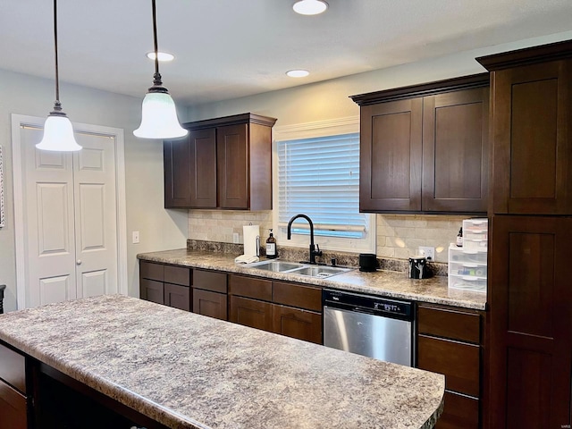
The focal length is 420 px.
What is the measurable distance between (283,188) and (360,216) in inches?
33.5

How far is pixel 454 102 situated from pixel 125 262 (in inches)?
127

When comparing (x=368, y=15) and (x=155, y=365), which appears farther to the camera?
(x=368, y=15)

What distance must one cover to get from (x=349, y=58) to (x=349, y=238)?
141 centimetres

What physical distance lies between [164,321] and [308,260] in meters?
1.93

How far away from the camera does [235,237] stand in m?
4.27

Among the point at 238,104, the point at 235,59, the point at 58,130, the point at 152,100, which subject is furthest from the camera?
the point at 238,104

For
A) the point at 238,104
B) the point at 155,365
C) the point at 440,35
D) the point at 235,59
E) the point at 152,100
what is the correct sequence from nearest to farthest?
the point at 155,365 → the point at 152,100 → the point at 440,35 → the point at 235,59 → the point at 238,104

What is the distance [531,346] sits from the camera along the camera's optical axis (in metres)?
2.14

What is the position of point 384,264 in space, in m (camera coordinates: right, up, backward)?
(0.77, -0.39, -3.25)

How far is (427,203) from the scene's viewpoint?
2787mm

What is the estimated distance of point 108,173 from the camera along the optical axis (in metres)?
3.94

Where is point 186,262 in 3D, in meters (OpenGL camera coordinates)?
(-0.89, -0.43, -3.75)

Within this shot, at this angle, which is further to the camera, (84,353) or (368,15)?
(368,15)

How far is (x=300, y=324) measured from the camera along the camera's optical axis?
9.91ft

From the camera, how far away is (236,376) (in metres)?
1.32

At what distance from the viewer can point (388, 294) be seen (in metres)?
2.57

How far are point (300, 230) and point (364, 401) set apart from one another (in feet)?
8.80

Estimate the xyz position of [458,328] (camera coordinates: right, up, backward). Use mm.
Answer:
(963, -638, -2342)

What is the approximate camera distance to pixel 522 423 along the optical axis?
218 centimetres

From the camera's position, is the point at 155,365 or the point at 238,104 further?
the point at 238,104

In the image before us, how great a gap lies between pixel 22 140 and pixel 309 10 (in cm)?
255

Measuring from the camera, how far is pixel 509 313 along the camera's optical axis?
2.19 meters
